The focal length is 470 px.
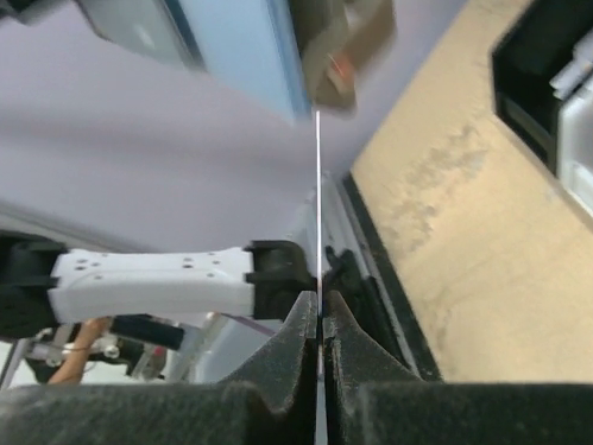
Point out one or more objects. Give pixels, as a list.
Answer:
- credit card (316, 211)

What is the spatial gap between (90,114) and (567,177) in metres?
0.621

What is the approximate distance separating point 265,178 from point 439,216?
35.4 centimetres

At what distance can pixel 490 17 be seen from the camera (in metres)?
0.561

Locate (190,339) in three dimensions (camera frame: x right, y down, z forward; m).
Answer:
(-0.265, 0.296, 1.173)

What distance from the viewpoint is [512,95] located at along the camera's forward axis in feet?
1.371

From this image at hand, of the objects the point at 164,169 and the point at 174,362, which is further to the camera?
the point at 174,362

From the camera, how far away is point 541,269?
1.211 feet

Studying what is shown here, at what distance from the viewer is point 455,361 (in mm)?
413

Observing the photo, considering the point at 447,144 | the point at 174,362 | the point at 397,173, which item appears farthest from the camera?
the point at 174,362

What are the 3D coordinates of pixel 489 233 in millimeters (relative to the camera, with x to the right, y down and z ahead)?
(184, 10, 436)

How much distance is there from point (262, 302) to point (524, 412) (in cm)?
47.5

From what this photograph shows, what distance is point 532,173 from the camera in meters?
0.414

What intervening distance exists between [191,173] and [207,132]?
0.251 ft

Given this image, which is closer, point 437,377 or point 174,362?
point 437,377

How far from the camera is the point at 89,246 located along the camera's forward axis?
0.791 m

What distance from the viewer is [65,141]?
0.710m

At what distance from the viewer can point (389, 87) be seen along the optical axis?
71.4 cm
